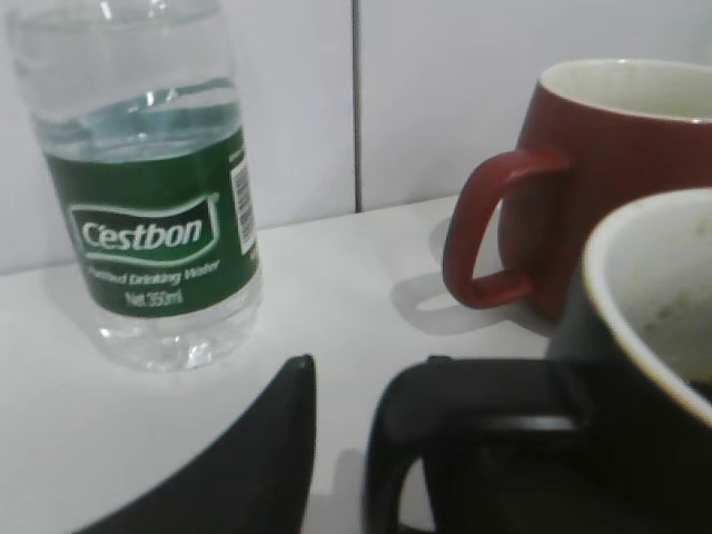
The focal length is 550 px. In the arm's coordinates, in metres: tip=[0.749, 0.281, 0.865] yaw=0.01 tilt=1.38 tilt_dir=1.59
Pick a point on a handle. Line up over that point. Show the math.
Handle: pixel (389, 445)
Spot straight below the gripper: (369, 524)
Error right in the picture ~ 0.003 m
Error up in the picture ~ -0.028 m (as if seen from straight overhead; perspective puts the point's pixel above the landing spot)
Picture right, in the arm's axes = (cos(yaw), sin(yaw)) = (cos(0.01), sin(0.01)) = (1.000, 0.010)
Picture up, in the arm's axes = (-sin(yaw), cos(yaw)) = (-0.010, 1.000)
Move = error right * picture right + error up * picture up = 0.003 * (1.000, 0.010) + (-0.028) * (-0.010, 1.000) = (0.003, -0.028) m
Target = tip + move = (0.749, 0.281) + (0.003, -0.028) = (0.752, 0.253) m
Length of the move = sqrt(0.003**2 + (-0.028)**2) = 0.028 m
Lined up before moving (within 0.02 m)? 0.028 >= 0.02, so no
